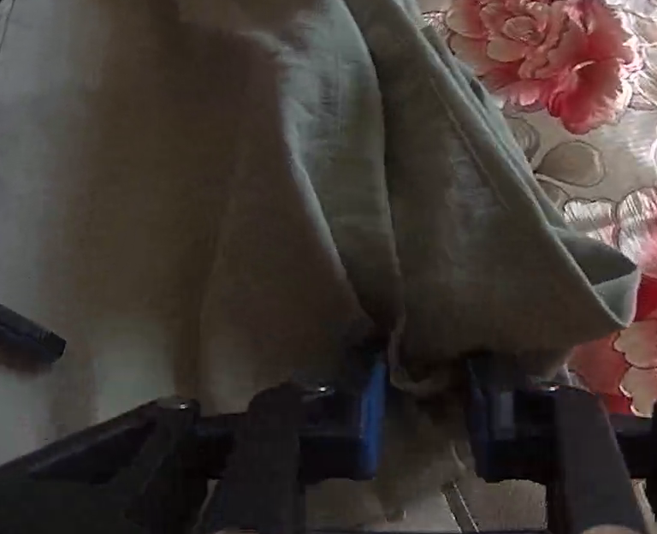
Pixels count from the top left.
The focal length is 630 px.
* **camera-to-pixel (517, 400) distance:** 0.099 metres
* **depth to pixel (124, 345):** 0.159 metres
* **closer one (pixel (603, 124), pixel (502, 304)):** pixel (502, 304)
* **depth of pixel (101, 2):** 0.220 metres
* **pixel (21, 323) depth (from camera):** 0.151 metres
* **depth of pixel (13, 304):** 0.165 metres
